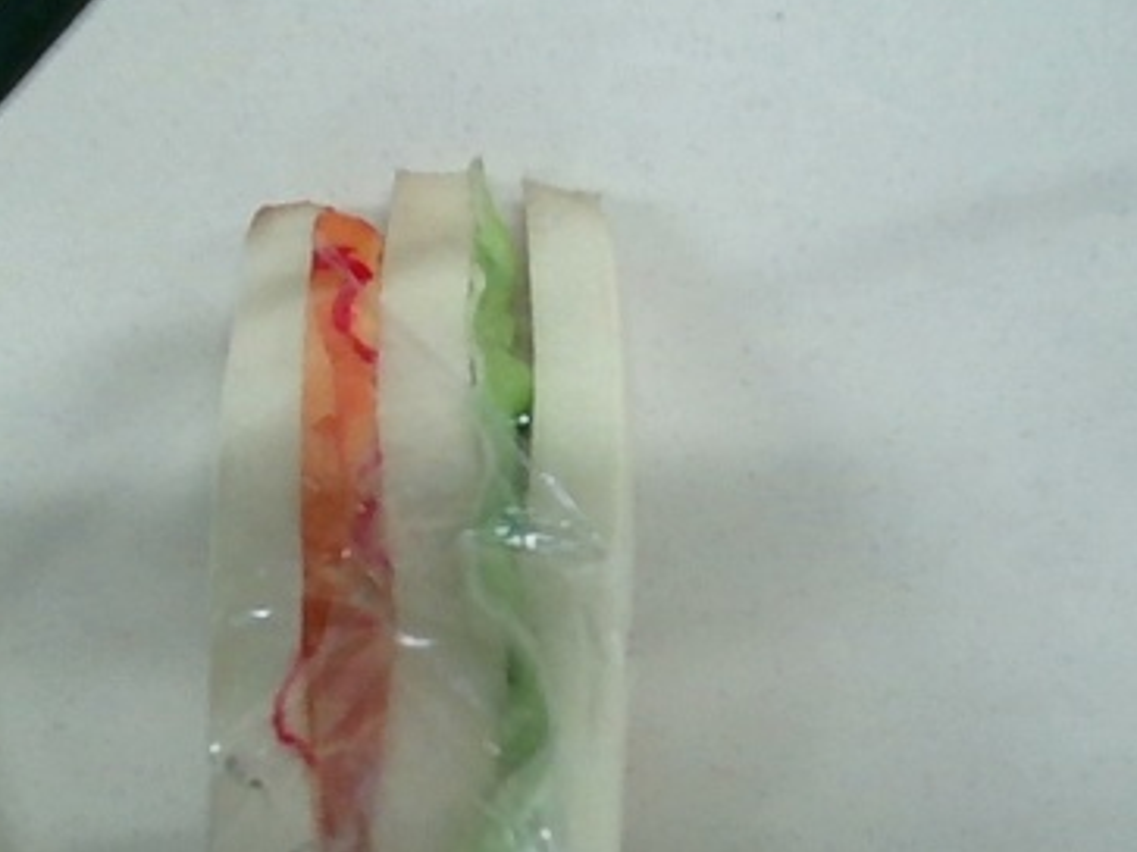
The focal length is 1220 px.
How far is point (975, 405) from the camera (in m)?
0.182
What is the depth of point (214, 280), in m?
0.185
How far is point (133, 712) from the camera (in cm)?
20.3
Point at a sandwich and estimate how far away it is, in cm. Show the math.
Location: (427, 703)
Edges: (211, 712), (624, 715)
Apparent size = sqrt((624 - 211)**2 + (715 - 712)**2) = 413 px
Physical size ~ 4.4 cm
Distance from the camera = focal length * physical size / apparent size = 1220 * 4.4 / 413 = 13.0 cm
